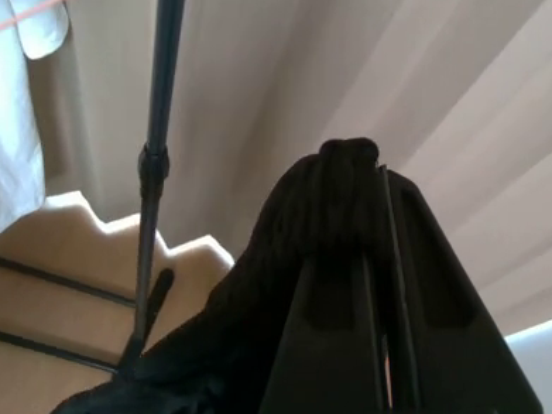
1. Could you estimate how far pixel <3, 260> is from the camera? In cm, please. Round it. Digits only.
121
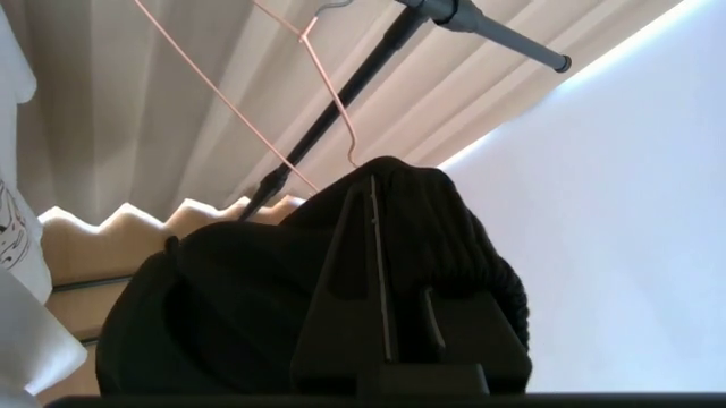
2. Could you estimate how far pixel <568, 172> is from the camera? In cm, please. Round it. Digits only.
118
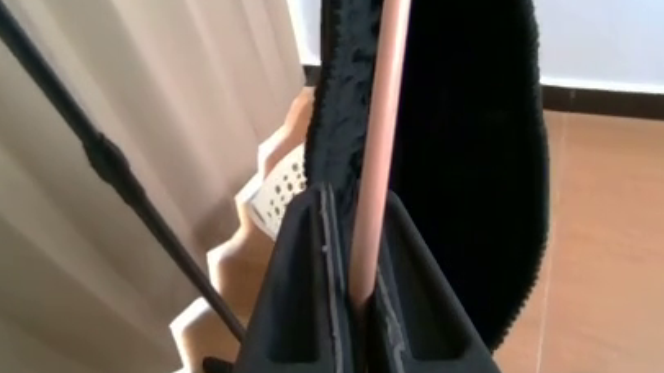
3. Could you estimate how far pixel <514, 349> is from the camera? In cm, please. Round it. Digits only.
115
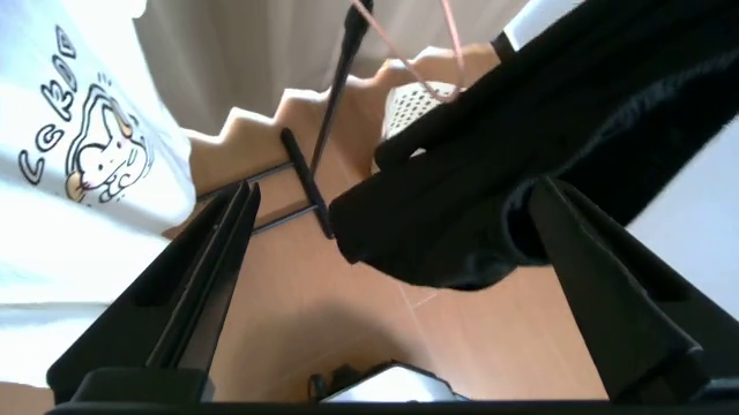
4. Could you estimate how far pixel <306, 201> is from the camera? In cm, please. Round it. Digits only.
122
